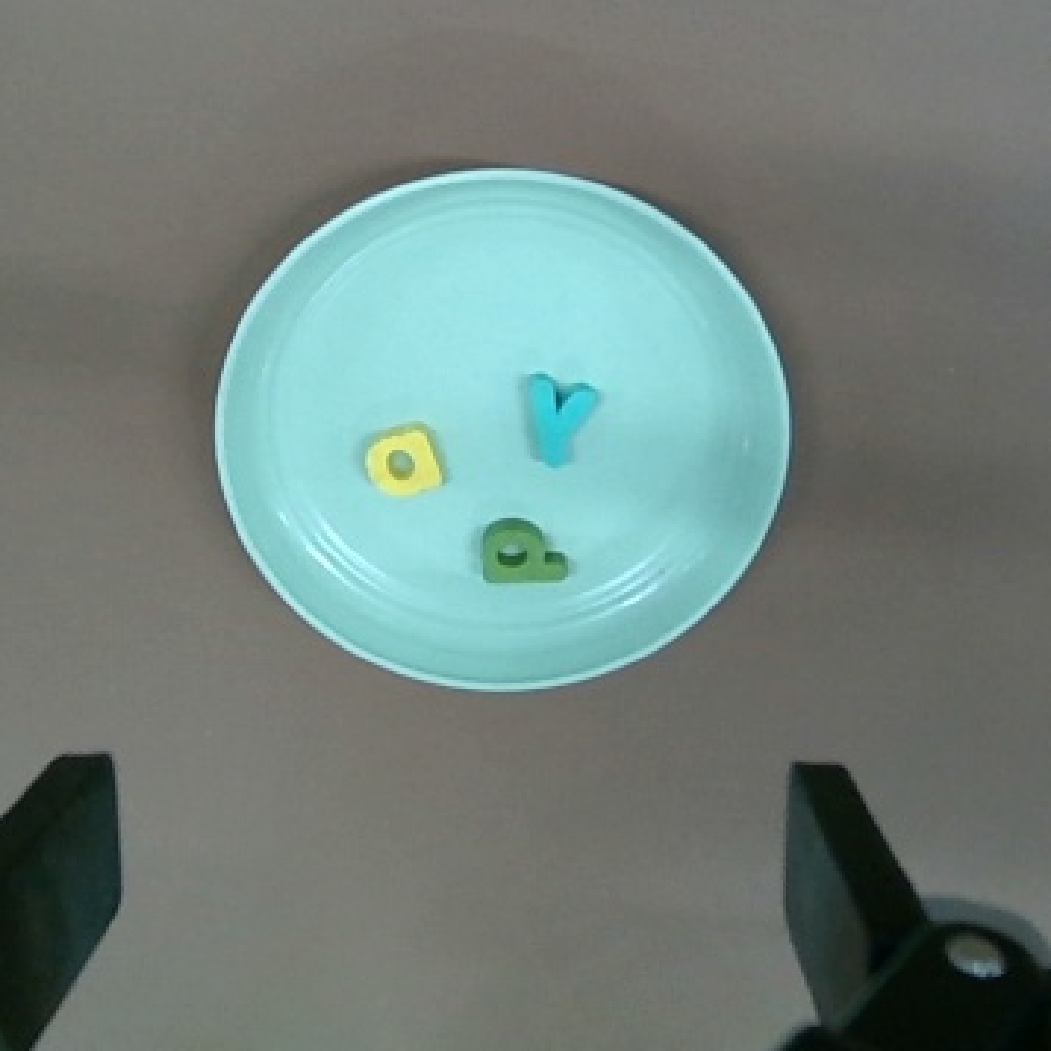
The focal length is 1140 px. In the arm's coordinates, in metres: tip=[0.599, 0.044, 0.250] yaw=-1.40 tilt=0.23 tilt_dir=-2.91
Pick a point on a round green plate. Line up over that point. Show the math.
Round green plate: at (504, 251)
Going straight down, the gripper lands at: (487, 305)
Gap right in the image ≈ 0.006 m
Gap up in the image ≈ 0.019 m
Image right, in the arm's axes = (cos(yaw), sin(yaw)) = (cos(-1.40), sin(-1.40)) = (0.170, -0.985)
Image up, in the arm's axes = (-sin(yaw), cos(yaw)) = (0.985, 0.170)
Move = gap right * image right + gap up * image up = 0.006 * (0.170, -0.985) + 0.019 * (0.985, 0.170) = (0.020, -0.003) m
Target = tip + move = (0.599, 0.044) + (0.020, -0.003) = (0.619, 0.041) m
Distance to move = sqrt(0.020^2 + (-0.003)^2) = 0.02022 m
Lined up before the move (within 0.02 m)? 0.02022 >= 0.02, so no
